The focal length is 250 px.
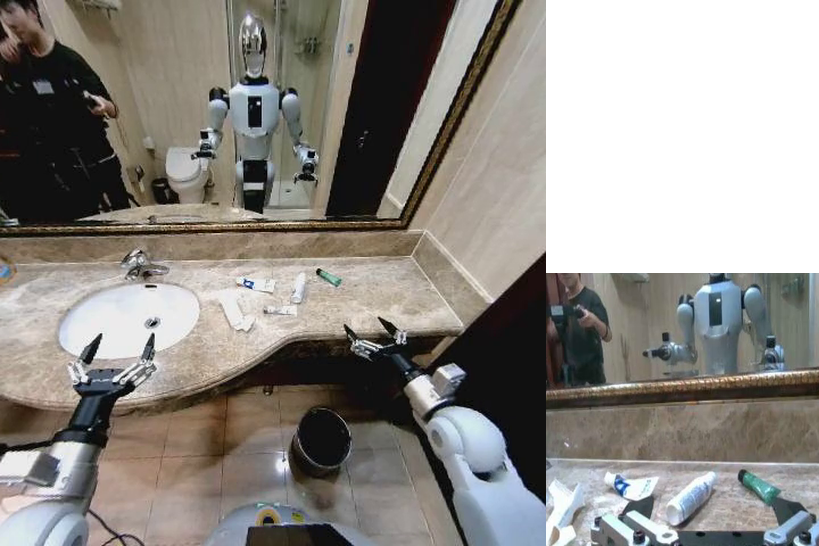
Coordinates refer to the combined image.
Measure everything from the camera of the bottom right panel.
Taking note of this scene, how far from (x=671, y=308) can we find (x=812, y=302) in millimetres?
1573

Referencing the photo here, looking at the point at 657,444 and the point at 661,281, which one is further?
the point at 661,281

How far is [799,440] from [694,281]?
282.7cm

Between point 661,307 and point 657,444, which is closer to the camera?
point 657,444

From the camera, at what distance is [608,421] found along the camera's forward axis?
77.7 centimetres

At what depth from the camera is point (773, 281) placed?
111.88 inches

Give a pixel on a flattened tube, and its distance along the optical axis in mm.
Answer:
(630, 486), 593 mm

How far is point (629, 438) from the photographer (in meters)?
0.76

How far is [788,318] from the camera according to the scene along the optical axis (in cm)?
282.9

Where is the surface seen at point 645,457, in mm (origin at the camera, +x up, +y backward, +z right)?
(-109, -751, -111)

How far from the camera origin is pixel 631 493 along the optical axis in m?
0.57

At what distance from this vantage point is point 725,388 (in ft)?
2.08

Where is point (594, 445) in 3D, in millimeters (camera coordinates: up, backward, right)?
(-87, -808, -280)

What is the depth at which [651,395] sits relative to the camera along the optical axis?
70.8 centimetres

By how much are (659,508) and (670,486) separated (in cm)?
8.2

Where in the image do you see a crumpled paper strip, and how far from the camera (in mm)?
(557,518), 469 mm

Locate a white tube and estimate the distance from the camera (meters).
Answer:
[691, 496], 0.473 meters

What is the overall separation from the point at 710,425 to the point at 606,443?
0.34 meters

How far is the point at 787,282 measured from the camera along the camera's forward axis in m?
2.79

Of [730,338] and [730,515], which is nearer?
[730,515]
